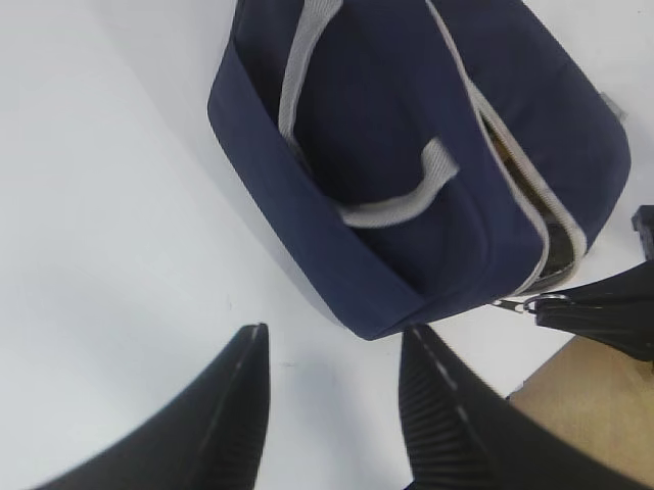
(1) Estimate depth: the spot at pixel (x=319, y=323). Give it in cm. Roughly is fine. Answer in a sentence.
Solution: I'd estimate 41 cm.
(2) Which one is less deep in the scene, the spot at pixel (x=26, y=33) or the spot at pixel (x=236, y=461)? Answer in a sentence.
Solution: Pretty sure it's the spot at pixel (x=236, y=461).
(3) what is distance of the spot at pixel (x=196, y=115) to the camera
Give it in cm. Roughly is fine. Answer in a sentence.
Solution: It's roughly 42 cm from the lens.
